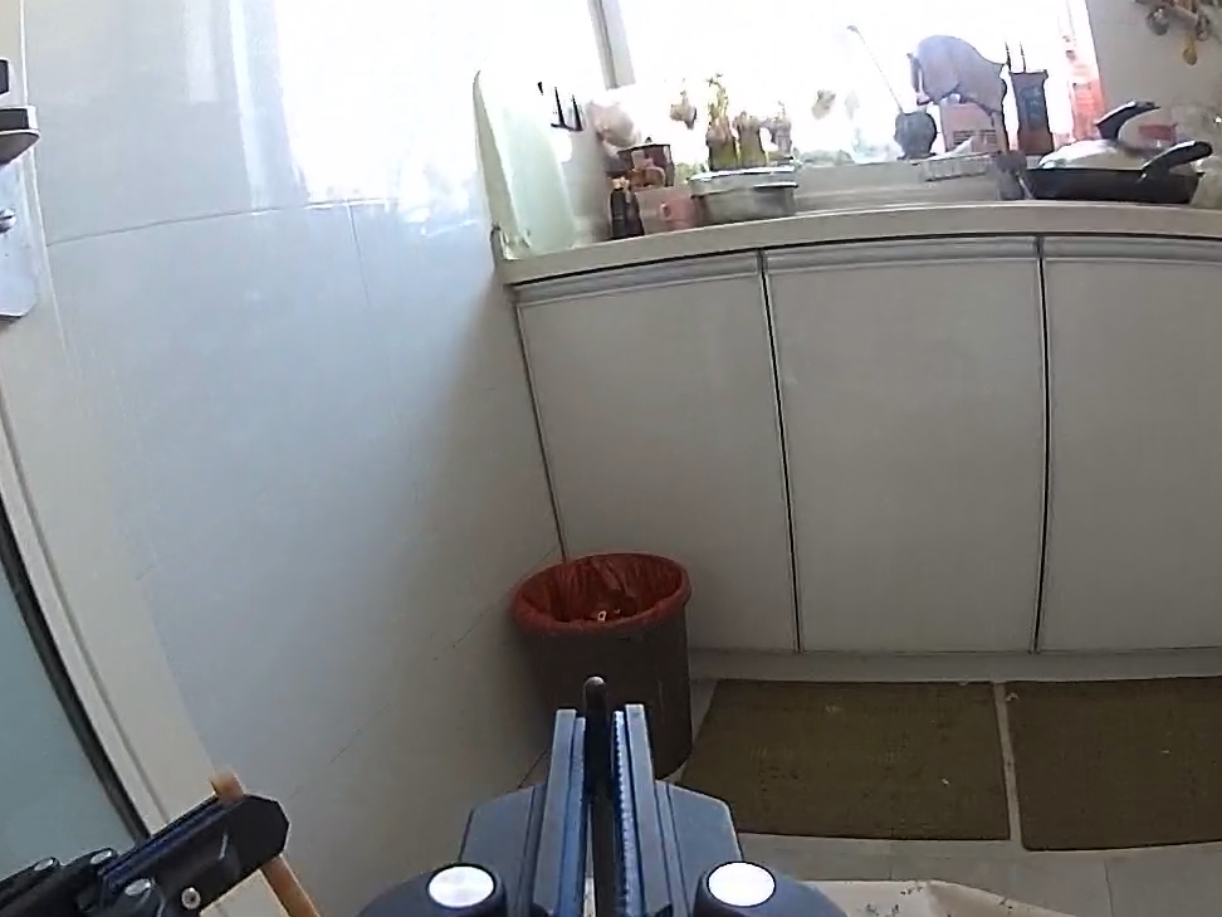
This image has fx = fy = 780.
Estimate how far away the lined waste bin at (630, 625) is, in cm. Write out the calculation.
True span ≈ 21.8 cm
Opposite edges: (534, 665), (686, 663)
Span in the image = √((686 - 534)² + (665 - 663)²) = 152 px
Distance = focal length · true span / span in the image = 780 · 21.8 / 152 = 111.9 cm
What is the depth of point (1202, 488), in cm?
89.3
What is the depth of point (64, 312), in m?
0.499
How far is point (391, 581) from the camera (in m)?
0.920
